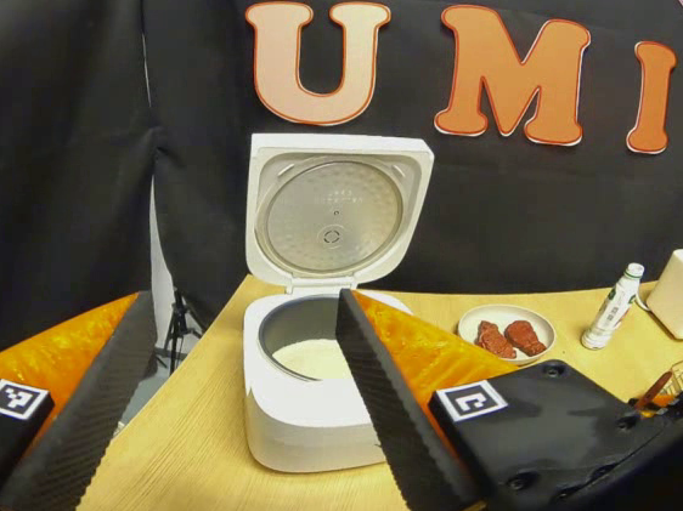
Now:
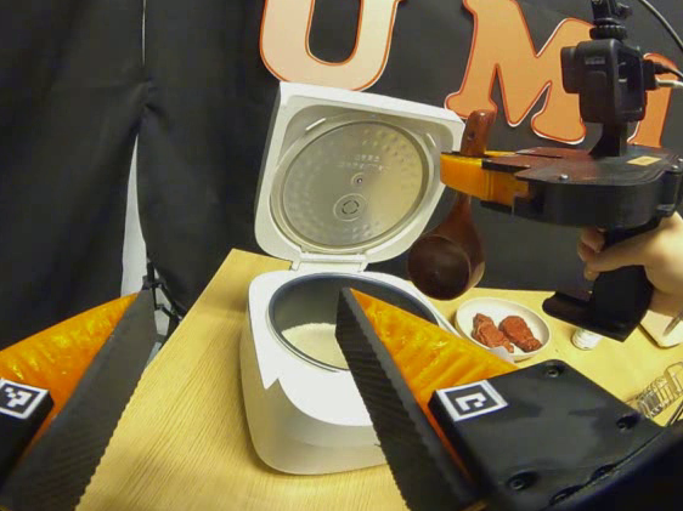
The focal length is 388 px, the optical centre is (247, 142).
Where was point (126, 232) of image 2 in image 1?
[152, 265]
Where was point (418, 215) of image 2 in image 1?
[399, 238]
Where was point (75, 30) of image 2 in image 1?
[81, 87]
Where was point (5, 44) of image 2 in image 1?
[18, 108]
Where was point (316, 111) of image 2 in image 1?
[285, 158]
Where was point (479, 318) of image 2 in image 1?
[483, 325]
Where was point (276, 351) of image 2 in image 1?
[265, 368]
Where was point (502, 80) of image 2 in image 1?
[489, 92]
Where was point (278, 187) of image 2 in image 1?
[262, 225]
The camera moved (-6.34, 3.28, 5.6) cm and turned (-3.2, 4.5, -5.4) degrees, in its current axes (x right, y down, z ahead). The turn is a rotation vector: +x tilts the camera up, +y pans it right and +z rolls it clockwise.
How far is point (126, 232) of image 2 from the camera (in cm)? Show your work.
Same point in image 1: (152, 265)
Lens distortion: too large to triangulate
Depth by eye: about 102.8 cm
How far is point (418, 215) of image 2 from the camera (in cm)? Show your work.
Same point in image 1: (399, 238)
Lens distortion: too large to triangulate
Depth by eye: about 46.0 cm
